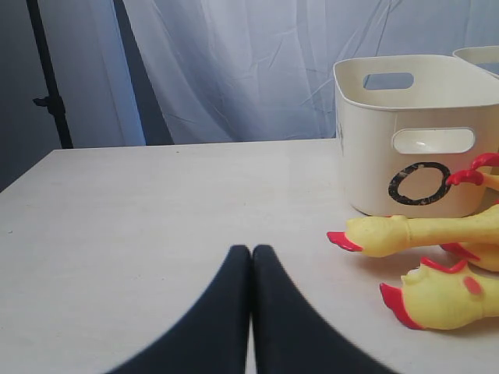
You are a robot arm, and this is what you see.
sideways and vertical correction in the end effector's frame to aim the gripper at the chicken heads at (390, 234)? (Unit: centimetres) 13.0 cm to the right, 11.1 cm down.
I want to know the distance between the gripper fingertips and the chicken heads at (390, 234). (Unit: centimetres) ~27.5 cm.
